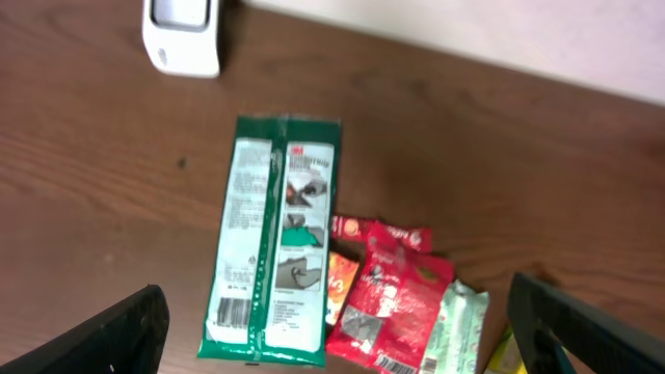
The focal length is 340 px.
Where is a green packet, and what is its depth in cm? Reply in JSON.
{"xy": [264, 323], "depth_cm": 36.6}
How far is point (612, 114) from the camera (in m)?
0.54
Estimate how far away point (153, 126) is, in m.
0.44
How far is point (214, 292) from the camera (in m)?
0.38
